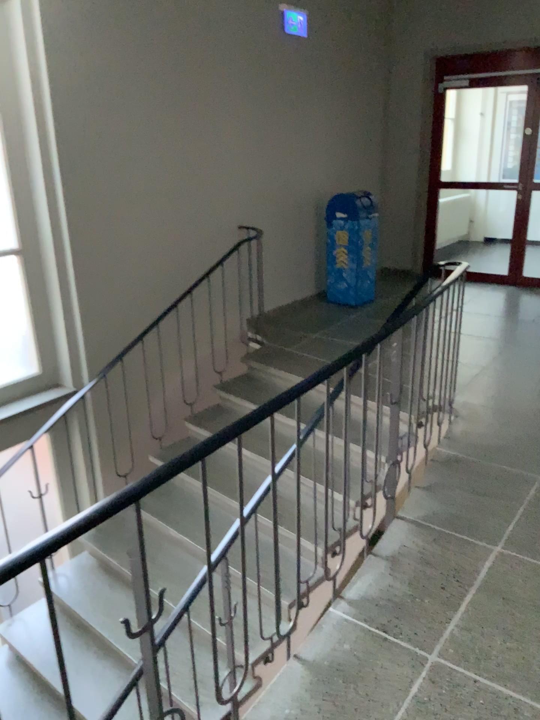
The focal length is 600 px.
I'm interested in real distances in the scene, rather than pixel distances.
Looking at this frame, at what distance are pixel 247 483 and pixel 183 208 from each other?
85.6 inches

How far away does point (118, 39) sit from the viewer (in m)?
3.88

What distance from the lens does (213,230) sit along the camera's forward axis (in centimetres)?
497

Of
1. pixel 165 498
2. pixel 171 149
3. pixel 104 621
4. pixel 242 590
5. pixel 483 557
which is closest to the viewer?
pixel 483 557

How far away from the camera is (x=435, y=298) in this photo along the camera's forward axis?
119 inches

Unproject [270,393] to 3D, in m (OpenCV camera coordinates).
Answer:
(0.01, 0.30, 4.38)

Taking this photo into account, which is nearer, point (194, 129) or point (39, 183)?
point (39, 183)

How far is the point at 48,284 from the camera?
397 cm

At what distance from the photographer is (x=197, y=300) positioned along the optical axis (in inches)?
191

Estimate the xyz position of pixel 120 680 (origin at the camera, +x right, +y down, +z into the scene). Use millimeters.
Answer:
(-803, 1784, 3266)

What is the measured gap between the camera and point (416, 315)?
2.66 meters

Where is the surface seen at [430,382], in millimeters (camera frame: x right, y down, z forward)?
(827, 156, 3080)

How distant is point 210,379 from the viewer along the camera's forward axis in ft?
15.4

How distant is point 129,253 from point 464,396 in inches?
98.8

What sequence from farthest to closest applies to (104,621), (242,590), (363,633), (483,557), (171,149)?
(171,149) → (104,621) → (242,590) → (483,557) → (363,633)

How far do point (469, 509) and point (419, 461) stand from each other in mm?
345

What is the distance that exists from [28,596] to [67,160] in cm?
273

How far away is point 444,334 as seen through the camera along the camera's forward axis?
3.23 meters

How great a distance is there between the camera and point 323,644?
6.53 feet

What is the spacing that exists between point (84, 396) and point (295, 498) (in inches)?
95.6

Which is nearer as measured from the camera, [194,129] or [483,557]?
[483,557]

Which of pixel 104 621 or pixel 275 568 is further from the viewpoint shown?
pixel 104 621

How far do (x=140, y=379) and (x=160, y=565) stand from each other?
1.51 m
